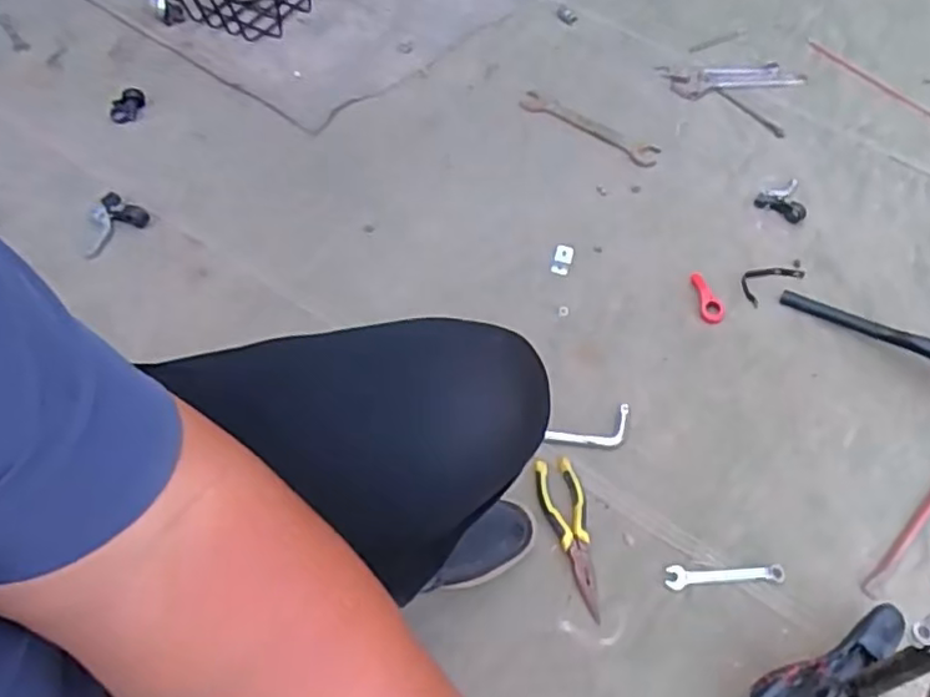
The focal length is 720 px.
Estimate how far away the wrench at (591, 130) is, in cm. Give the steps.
Opposite edges: (520, 100), (656, 160)
True size across the line of sight ≈ 26.0 cm
Apparent size = √((656 − 520)² + (160 − 100)²) = 149 px
Distance = focal length × true size / apparent size = 720 × 26.0 / 149 = 125.6 cm
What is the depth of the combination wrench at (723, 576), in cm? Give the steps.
Opposite edges: (663, 578), (784, 578)
True size across the line of sight ≈ 14.2 cm
Apparent size = 784 − 663 = 121 px
Distance = focal length × true size / apparent size = 720 × 14.2 / 121 = 84.5 cm
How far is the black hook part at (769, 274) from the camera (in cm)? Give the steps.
Opposite edges: (748, 301), (802, 269)
True size across the line of sight ≈ 9.8 cm
Apparent size = √((802 − 748)² + (301 − 269)²) = 63 px
Distance = focal length × true size / apparent size = 720 × 9.8 / 63 = 112.0 cm
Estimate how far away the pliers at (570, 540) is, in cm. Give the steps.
Opposite edges: (548, 464), (594, 621)
True size across the line of sight ≈ 19.1 cm
Apparent size = √((594 − 548)² + (621 − 464)²) = 164 px
Distance = focal length × true size / apparent size = 720 × 19.1 / 164 = 83.9 cm
